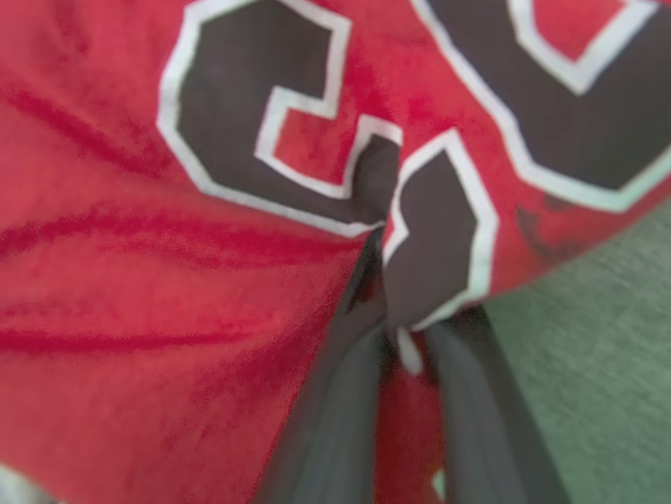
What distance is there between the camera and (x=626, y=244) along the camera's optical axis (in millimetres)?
80

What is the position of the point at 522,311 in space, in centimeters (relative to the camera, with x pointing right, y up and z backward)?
(3.6, -1.1, -8.9)

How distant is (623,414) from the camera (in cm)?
8.7

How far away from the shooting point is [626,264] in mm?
81

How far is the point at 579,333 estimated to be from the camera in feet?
0.284

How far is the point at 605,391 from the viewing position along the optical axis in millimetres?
87

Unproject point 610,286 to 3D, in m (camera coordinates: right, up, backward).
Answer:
(0.050, -0.007, -0.083)

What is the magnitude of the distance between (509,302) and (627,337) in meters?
0.022

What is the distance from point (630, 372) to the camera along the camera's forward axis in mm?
85

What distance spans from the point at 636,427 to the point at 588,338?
1.9cm

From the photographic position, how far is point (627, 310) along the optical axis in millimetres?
83

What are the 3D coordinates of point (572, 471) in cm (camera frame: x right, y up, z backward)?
(4.7, -4.3, -9.2)

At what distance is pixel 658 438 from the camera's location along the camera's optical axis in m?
0.085

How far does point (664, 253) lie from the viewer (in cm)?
7.9
